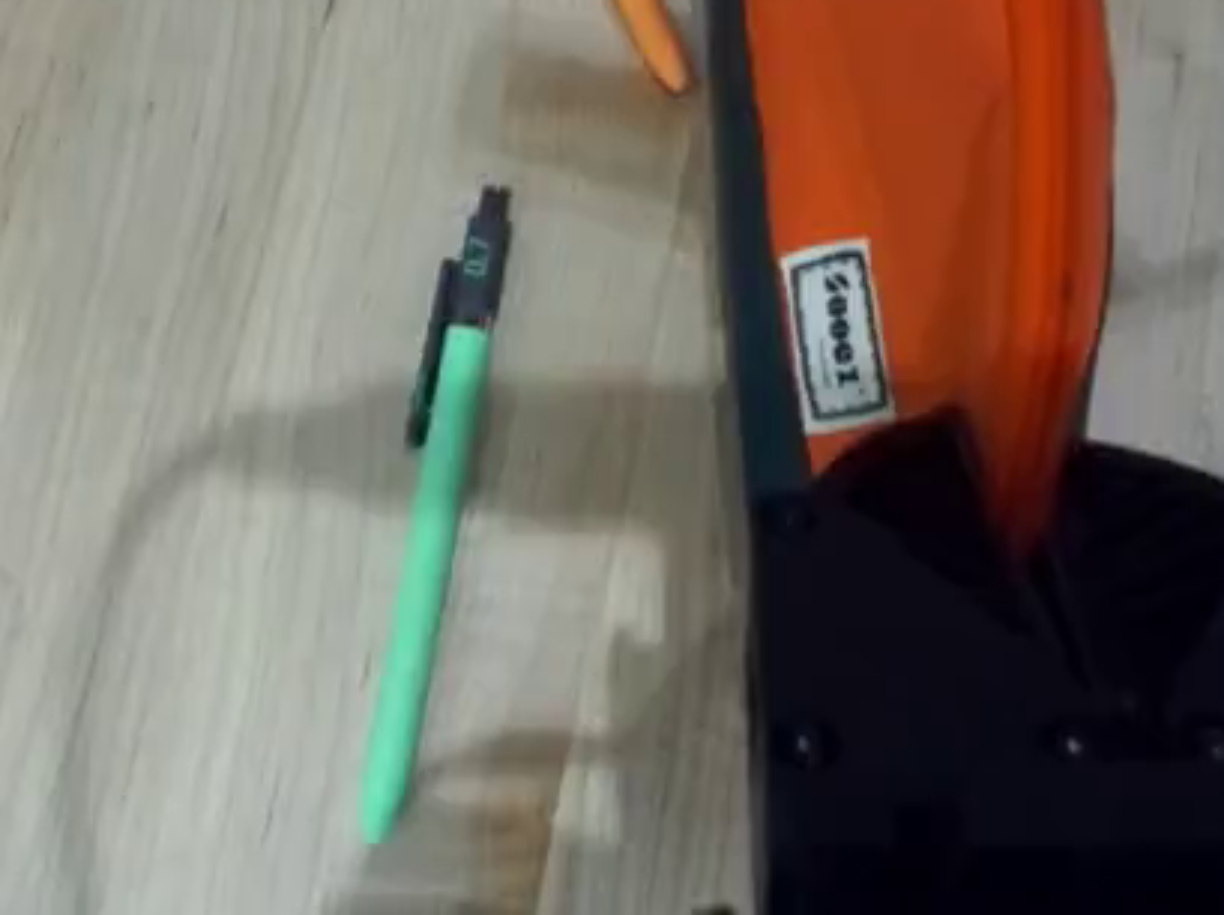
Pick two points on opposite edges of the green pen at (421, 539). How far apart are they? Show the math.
Actual span ≈ 14.5 cm
Opposite edges: (368, 841), (483, 193)
Span in the image = √((483 − 368)² + (841 − 193)²) = 658 px
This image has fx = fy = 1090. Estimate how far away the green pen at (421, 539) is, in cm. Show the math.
Depth = focal length × actual span / span in the image = 1090 × 14.5 / 658 = 24.0 cm
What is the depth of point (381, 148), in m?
0.26
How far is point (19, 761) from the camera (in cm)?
23.2
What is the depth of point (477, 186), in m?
0.26
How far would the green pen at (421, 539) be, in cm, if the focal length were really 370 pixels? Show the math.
Depth = focal length × actual span / span in the image = 370 × 14.5 / 658 = 8.2 cm
